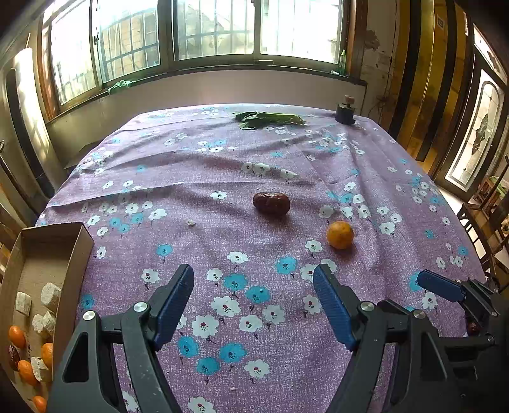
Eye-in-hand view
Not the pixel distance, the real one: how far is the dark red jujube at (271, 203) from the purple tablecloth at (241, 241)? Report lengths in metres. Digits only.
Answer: 0.059
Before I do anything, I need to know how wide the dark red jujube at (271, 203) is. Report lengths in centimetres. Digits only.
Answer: 3.0
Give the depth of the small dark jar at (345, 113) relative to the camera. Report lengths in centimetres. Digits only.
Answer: 50.1
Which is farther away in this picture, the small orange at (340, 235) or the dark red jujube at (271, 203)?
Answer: dark red jujube
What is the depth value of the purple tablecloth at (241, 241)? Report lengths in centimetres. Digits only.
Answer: 22.9
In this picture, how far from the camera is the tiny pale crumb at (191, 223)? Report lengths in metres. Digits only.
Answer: 0.241
